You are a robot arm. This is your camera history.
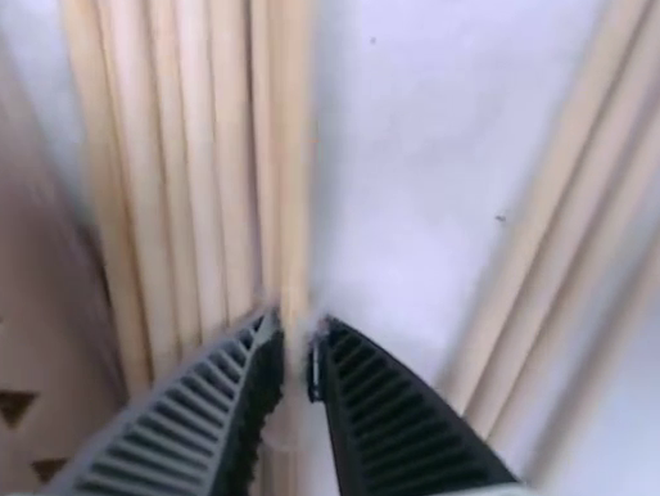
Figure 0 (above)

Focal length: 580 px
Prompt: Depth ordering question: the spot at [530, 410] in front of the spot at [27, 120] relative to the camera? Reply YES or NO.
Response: NO

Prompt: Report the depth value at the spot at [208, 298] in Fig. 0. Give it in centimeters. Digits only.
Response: 15.7

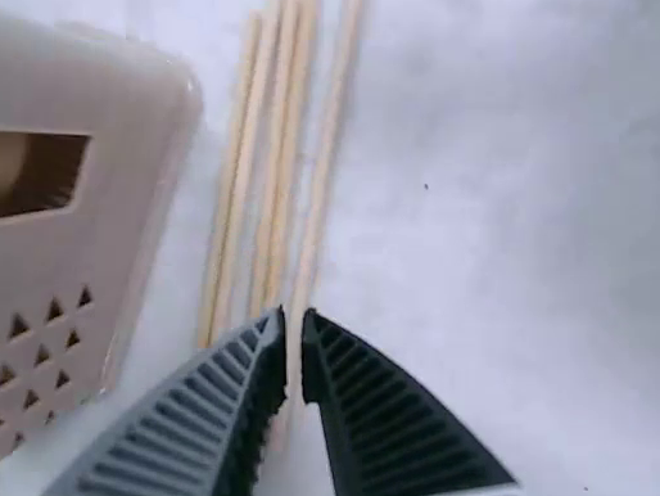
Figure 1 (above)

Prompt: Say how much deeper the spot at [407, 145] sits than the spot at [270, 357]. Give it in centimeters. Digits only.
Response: 7.3

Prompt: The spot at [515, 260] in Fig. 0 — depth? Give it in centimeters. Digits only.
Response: 15.4

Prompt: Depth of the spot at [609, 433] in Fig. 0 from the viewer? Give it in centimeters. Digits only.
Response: 18.1

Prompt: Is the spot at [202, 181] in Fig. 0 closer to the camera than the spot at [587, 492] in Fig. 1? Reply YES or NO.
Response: YES

